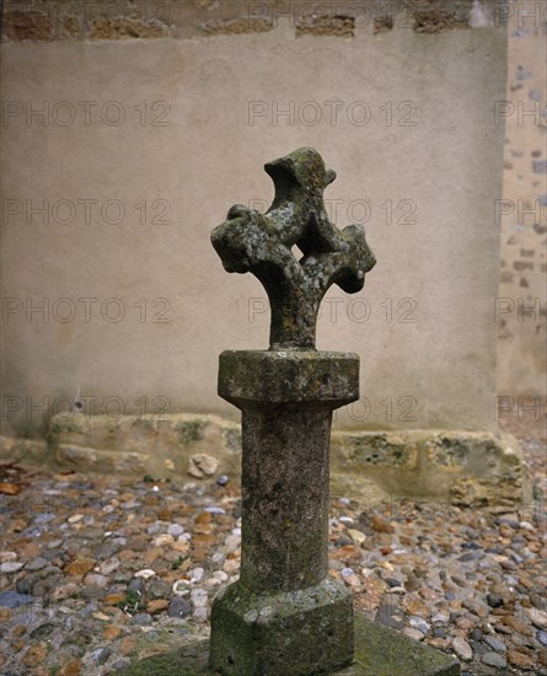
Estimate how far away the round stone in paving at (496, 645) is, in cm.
244.7
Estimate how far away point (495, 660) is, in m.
2.35
